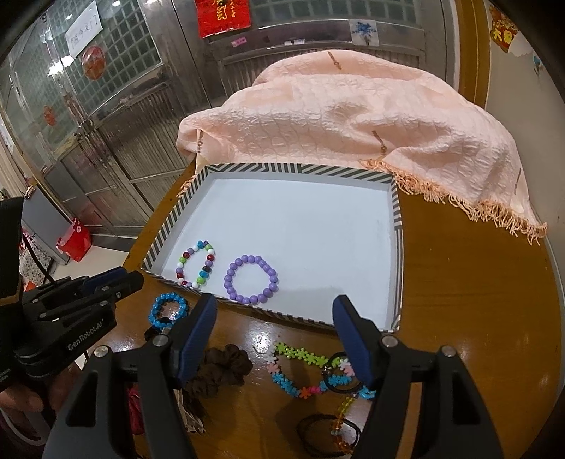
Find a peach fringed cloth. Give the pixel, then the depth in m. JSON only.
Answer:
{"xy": [353, 117], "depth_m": 0.331}

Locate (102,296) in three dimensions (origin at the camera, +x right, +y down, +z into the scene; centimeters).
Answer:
(-12.6, 4.1, 12.0)

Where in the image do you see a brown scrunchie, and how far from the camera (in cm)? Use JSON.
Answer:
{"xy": [219, 371], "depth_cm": 18.6}

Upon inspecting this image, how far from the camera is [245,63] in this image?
19.46 inches

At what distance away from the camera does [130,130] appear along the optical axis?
768mm

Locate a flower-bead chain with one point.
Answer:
[304, 371]

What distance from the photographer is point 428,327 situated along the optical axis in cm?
18.3

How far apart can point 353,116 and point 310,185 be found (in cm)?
16.3

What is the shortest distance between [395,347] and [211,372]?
0.190 meters

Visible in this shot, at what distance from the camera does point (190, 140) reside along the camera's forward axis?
38.9cm

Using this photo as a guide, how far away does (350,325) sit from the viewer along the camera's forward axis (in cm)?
8.6

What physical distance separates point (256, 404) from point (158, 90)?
37.48 inches

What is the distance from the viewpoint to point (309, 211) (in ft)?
1.013

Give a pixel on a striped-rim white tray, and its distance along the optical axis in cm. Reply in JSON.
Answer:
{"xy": [398, 226], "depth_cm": 23.2}

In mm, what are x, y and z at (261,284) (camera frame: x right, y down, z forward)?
(-15, 52, 259)

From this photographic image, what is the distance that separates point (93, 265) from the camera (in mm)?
1598

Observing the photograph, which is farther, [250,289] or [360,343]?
[250,289]

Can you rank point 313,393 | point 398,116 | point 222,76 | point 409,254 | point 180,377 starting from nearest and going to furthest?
point 180,377 < point 313,393 < point 409,254 < point 398,116 < point 222,76

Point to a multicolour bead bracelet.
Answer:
(196, 263)

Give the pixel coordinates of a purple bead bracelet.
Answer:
(251, 279)

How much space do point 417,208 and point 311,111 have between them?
0.236 metres

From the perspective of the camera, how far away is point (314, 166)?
12.46 inches

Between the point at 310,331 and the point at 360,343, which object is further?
the point at 310,331
